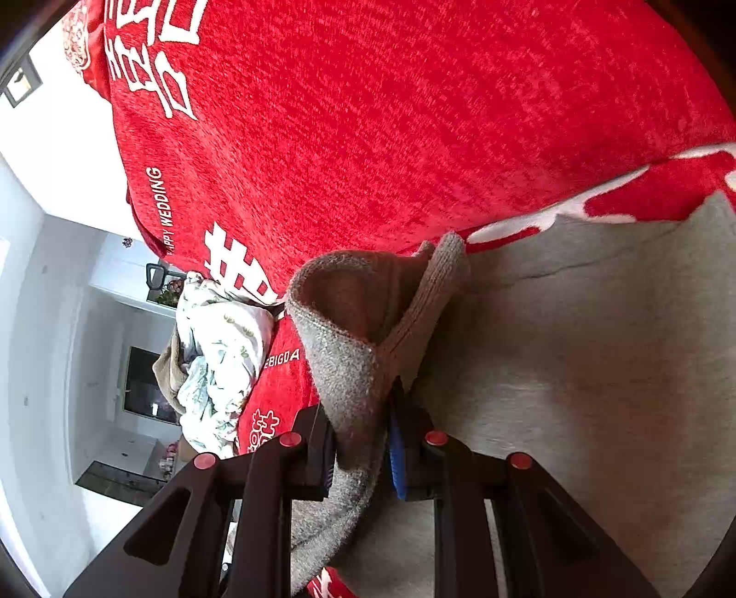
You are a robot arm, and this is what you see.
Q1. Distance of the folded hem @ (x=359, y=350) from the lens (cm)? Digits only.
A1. 9.1

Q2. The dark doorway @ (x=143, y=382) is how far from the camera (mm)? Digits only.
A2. 3610

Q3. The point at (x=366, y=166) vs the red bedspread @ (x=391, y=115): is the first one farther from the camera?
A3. yes

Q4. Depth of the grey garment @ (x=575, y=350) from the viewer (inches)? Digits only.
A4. 4.6

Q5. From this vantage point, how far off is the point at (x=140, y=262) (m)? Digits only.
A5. 2.249

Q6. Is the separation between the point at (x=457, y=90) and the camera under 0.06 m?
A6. no

